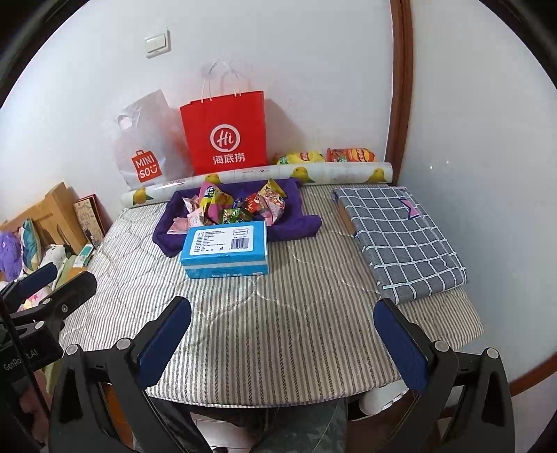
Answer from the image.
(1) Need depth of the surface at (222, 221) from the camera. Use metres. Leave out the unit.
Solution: 0.486
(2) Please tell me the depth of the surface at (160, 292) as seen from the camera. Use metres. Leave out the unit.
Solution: 0.352
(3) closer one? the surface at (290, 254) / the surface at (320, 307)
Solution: surface at (320, 307)
